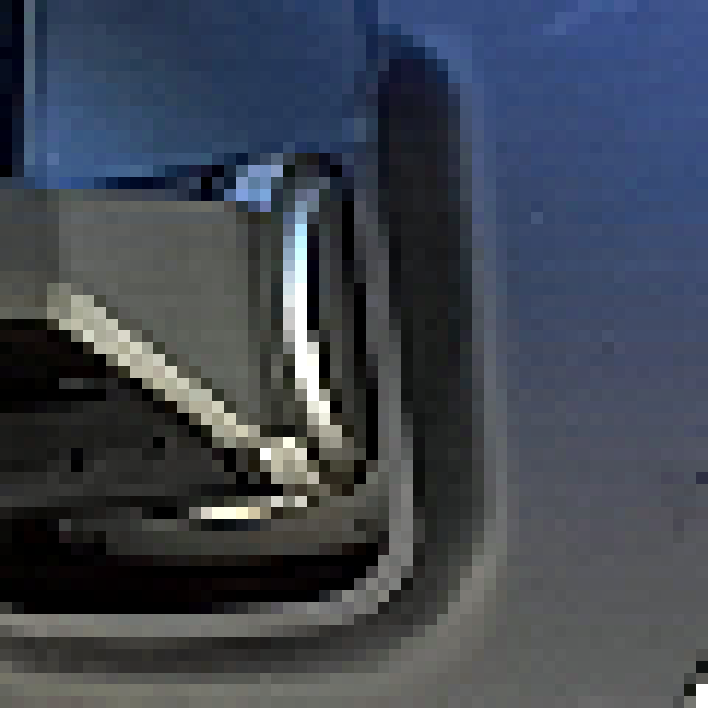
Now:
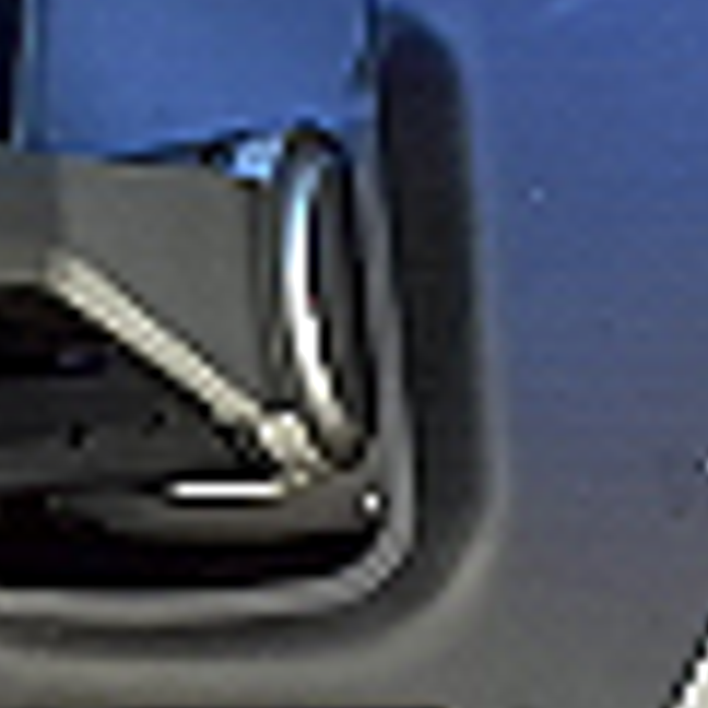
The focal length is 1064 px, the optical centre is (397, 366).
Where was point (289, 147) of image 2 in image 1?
[288, 171]
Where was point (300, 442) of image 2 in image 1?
[301, 464]
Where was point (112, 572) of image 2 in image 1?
[118, 594]
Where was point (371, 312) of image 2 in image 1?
[371, 336]
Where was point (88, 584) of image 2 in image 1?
[95, 606]
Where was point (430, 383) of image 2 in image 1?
[430, 404]
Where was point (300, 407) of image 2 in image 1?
[301, 429]
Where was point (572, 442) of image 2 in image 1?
[572, 462]
